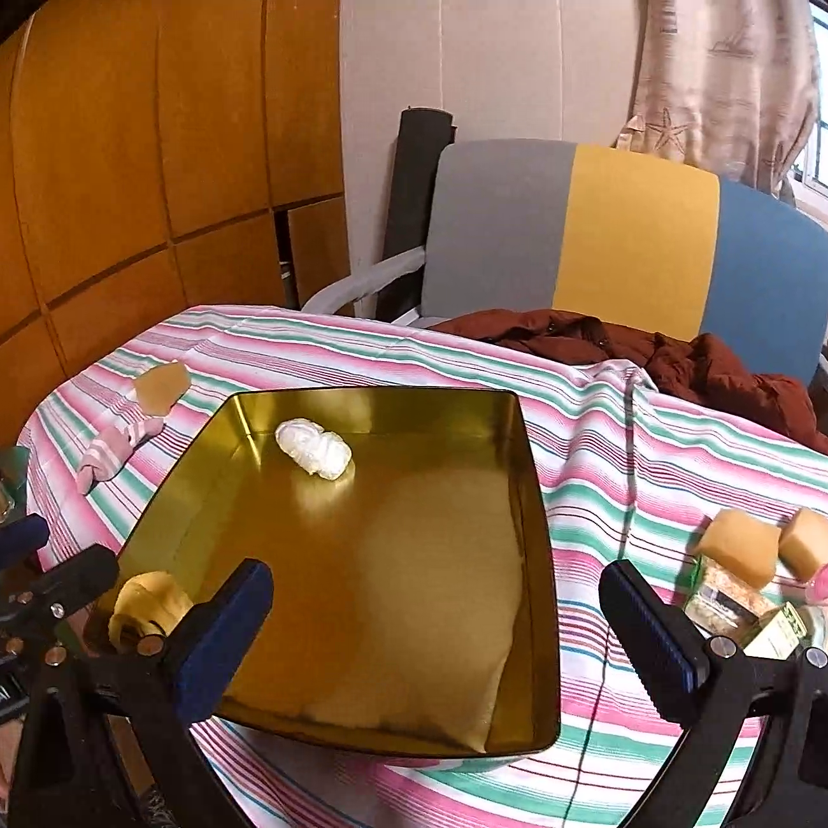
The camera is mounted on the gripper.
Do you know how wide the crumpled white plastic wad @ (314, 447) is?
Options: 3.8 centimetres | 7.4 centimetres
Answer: 3.8 centimetres
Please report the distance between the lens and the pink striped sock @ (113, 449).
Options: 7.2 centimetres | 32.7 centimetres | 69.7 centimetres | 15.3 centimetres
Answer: 32.7 centimetres
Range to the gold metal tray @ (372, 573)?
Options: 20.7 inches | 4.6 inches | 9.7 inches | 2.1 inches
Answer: 9.7 inches
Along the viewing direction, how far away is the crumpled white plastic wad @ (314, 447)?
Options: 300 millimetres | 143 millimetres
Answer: 300 millimetres
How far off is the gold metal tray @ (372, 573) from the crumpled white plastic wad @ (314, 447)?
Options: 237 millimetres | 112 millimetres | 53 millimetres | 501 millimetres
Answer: 112 millimetres
